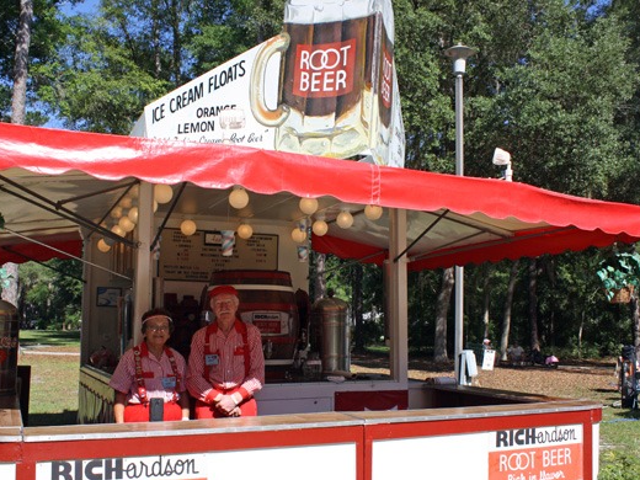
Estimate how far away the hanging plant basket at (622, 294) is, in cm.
634.0
